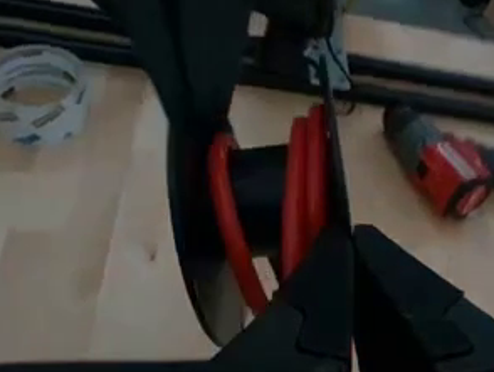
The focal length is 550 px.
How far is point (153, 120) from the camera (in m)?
0.587
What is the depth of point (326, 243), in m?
0.093
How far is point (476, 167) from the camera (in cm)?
56.8
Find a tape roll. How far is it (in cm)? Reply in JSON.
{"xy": [36, 66], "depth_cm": 55.3}
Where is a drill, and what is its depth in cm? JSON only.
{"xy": [457, 169], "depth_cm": 55.8}
